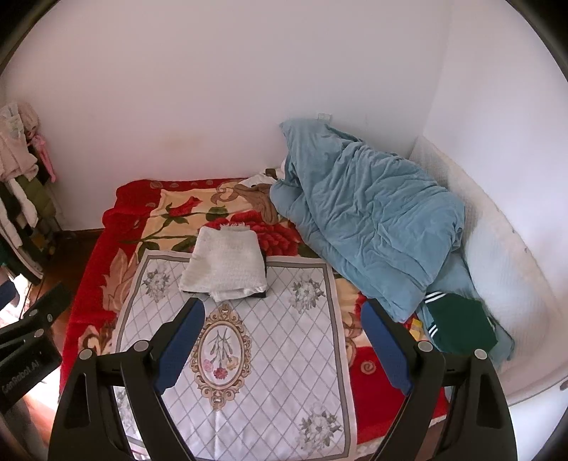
* **sensor-to-red blanket at x=170, y=209 distance (millimeters):** 1027
* **less depth (the folded white towel at x=223, y=266 vs the quilted white mat at x=248, y=354):** quilted white mat
* **depth of the green garment at x=461, y=326 (millimeters):** 588
* **the point at x=207, y=183 camera depth (millimeters):** 1192
